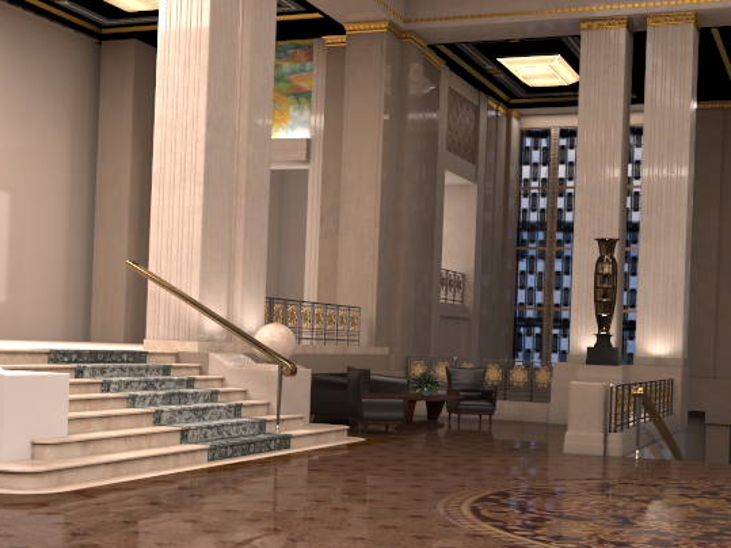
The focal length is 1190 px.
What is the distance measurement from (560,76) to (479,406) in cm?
787

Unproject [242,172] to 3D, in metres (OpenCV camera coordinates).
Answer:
(-1.54, -1.26, 15.01)

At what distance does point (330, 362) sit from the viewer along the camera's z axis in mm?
17397

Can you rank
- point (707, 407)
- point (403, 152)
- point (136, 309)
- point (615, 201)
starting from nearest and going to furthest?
point (615, 201) → point (403, 152) → point (136, 309) → point (707, 407)

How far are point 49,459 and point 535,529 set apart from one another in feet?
12.8

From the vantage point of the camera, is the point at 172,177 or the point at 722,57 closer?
the point at 172,177

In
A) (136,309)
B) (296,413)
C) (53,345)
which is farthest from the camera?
(136,309)

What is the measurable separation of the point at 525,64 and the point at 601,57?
3.37 meters

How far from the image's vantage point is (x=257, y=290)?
50.3ft

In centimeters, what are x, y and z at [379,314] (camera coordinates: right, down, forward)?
(22, 65, 1939)

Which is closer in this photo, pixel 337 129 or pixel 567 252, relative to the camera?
pixel 337 129

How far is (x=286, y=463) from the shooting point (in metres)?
11.1

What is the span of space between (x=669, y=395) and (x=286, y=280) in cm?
1303

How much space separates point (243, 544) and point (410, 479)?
370 centimetres

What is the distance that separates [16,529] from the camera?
269 inches

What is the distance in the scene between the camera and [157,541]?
663 centimetres

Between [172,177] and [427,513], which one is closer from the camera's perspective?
[427,513]

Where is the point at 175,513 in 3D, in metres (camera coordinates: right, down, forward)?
(-1.24, 1.56, 7.72)

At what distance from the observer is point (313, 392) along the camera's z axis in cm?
1625

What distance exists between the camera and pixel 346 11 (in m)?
19.0

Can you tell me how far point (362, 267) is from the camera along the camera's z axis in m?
19.4

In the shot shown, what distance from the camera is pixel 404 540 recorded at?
23.0 ft

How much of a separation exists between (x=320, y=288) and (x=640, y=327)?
542 cm
